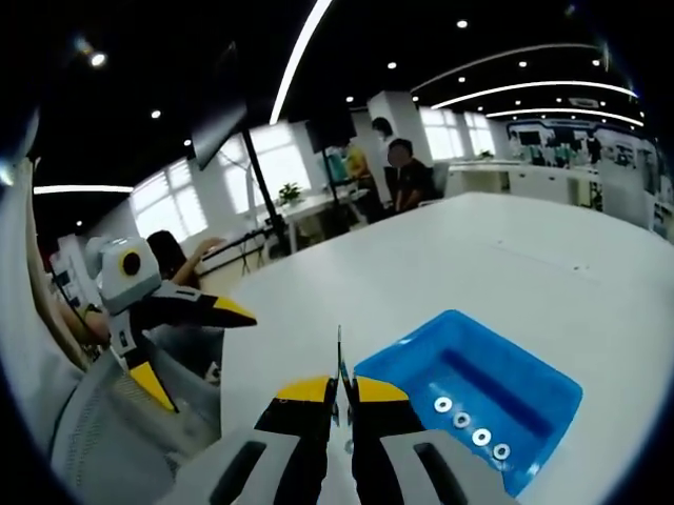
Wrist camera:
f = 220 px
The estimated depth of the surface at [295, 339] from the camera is 32.1 centimetres.
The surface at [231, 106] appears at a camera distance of 53.7 centimetres.
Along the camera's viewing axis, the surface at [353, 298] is 38.6 centimetres out.
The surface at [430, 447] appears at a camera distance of 4.6 centimetres.
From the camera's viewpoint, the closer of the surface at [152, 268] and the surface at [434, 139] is the surface at [152, 268].
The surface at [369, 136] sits 409.8 centimetres from the camera.
